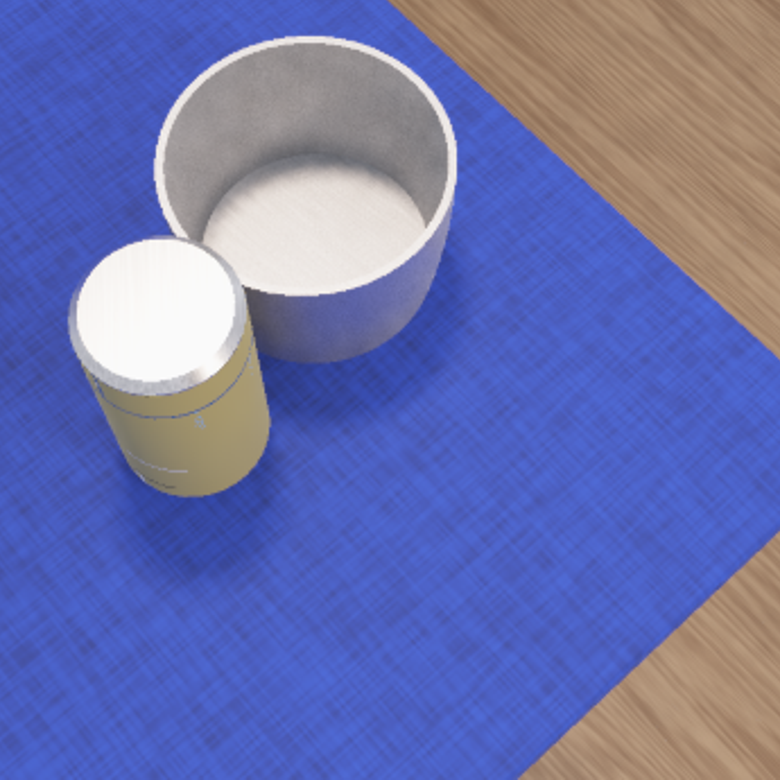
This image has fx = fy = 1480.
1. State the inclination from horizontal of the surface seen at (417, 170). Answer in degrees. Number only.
83
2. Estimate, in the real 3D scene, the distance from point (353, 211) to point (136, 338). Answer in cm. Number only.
18.5
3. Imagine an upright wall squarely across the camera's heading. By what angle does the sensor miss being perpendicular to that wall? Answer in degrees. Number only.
23
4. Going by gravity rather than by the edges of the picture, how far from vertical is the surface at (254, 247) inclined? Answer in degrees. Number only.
90
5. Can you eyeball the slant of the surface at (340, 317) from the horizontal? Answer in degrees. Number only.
87
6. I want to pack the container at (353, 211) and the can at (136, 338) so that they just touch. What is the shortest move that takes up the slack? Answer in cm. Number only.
0.6
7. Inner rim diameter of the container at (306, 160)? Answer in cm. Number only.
11.9
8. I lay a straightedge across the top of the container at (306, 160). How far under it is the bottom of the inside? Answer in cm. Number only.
8.0
